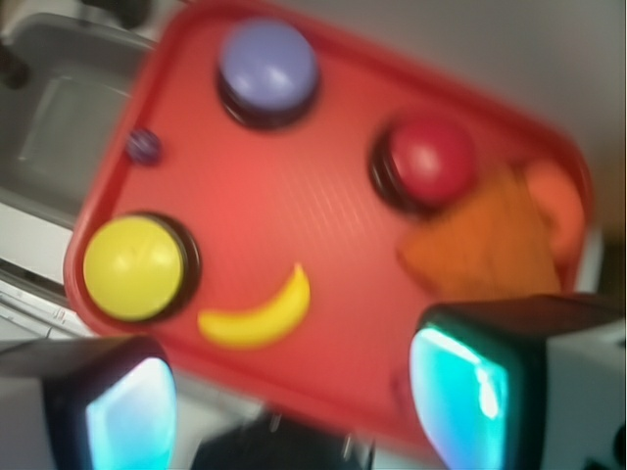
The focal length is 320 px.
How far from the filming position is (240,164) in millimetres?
261

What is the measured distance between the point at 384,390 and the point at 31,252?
307mm

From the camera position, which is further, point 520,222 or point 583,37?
point 583,37

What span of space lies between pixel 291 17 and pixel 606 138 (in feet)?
1.09

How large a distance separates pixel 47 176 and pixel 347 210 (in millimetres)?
291

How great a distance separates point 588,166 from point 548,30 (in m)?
0.15

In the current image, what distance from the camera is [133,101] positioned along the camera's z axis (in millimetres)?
244

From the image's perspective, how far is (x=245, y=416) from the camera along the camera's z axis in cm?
24.8

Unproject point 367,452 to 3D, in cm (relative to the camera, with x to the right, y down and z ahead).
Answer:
(5.4, 16.6, 24.2)

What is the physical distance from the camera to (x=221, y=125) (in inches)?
10.33

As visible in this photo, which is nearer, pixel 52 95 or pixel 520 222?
pixel 520 222

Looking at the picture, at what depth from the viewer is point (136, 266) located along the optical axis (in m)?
0.22

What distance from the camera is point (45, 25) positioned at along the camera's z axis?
10.45 inches

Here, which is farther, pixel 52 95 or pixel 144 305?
pixel 52 95

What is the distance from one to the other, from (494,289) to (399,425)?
0.430ft

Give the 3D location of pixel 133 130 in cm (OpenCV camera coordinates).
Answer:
(-12.7, -8.4, 24.4)

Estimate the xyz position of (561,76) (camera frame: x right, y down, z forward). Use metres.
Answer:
(0.266, -0.164, 0.296)

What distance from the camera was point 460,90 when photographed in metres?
0.27

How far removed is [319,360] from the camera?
0.829 feet

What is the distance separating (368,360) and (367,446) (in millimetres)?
66

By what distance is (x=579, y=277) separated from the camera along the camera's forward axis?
278 millimetres
